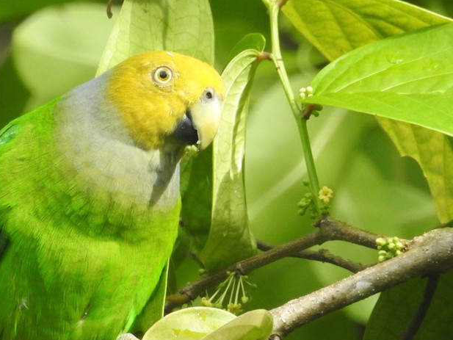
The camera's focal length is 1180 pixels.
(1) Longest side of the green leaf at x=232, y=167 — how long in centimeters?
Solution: Roughly 10.2cm at its longest.
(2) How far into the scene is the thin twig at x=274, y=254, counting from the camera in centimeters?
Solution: That's 52.5cm.
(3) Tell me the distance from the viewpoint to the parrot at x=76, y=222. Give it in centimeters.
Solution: The camera is 55.8cm from the parrot at x=76, y=222.
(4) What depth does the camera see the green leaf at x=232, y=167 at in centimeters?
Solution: Close to 52.4cm.
